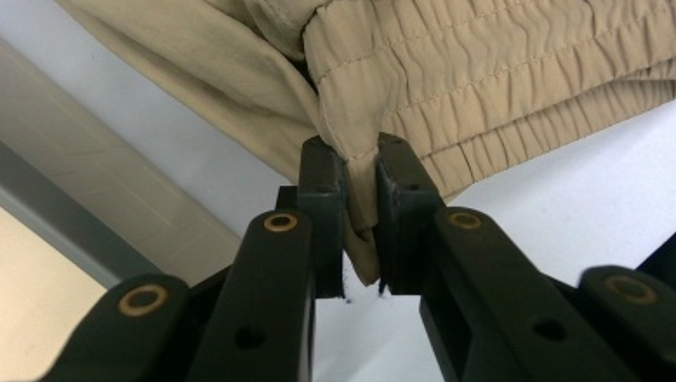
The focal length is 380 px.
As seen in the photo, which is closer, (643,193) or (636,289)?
(636,289)

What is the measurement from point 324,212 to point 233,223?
111 millimetres

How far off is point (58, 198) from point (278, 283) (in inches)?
3.07

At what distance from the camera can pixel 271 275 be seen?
64 millimetres

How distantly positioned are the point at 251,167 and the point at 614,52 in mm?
152

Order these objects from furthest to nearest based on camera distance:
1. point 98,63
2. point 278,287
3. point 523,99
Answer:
point 98,63 > point 523,99 > point 278,287

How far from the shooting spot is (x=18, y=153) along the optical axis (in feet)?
0.339

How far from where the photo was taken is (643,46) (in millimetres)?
135

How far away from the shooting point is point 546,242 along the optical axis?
0.183 metres

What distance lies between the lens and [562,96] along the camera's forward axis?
0.137 metres

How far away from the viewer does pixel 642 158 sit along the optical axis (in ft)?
0.576

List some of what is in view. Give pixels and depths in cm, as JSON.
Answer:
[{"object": "gathered waistband", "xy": [358, 167], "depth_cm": 10.4}]

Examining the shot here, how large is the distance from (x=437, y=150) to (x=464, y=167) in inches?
0.58

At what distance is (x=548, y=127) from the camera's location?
5.69 inches

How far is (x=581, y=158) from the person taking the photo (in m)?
0.176

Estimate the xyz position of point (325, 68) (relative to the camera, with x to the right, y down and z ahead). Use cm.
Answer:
(-0.3, -3.3, 10.2)

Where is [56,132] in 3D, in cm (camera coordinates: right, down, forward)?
(-10.2, -2.1, 13.4)

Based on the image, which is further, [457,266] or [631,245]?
[631,245]
